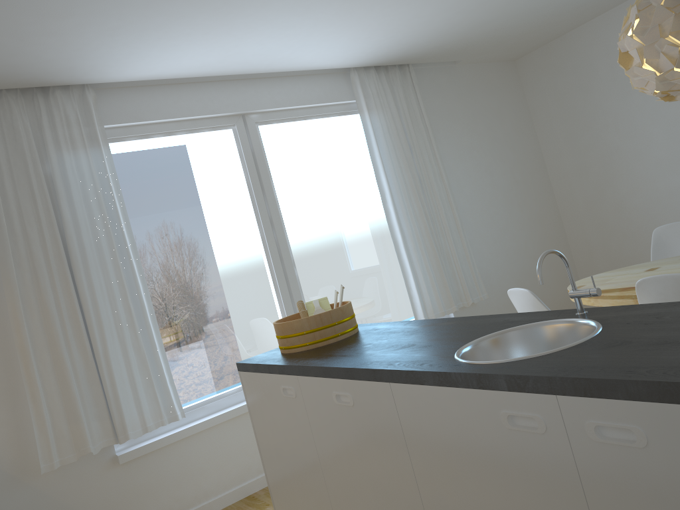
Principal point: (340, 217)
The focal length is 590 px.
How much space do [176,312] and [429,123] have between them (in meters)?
2.62

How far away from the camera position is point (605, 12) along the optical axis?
16.6 feet

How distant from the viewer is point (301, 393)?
225 cm

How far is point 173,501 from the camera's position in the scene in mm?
3453

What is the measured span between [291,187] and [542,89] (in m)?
2.87

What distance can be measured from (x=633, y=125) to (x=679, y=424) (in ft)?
15.1

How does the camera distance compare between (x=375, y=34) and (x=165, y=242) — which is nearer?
(x=165, y=242)

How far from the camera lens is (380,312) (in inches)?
180

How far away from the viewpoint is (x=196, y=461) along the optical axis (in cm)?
356

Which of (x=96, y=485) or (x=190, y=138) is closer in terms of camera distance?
(x=96, y=485)

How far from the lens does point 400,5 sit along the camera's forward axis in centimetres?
367

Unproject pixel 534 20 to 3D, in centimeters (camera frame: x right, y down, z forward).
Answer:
(157, -159, 474)

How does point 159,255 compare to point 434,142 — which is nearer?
point 159,255

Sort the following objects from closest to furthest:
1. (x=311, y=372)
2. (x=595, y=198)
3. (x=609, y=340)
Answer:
(x=609, y=340)
(x=311, y=372)
(x=595, y=198)

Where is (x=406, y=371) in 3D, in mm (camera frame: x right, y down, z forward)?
(188, 437, 1671)

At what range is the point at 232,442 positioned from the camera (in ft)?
12.1

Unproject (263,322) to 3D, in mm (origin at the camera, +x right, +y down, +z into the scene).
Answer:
(-526, 722, 4063)

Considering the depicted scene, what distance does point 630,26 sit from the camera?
9.74ft

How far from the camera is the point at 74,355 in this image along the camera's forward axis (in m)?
3.25

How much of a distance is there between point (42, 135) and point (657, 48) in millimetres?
3324

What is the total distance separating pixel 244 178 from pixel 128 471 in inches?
78.3

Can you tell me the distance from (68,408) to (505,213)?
388cm

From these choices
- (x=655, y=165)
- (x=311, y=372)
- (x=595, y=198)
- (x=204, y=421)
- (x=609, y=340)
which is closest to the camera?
(x=609, y=340)
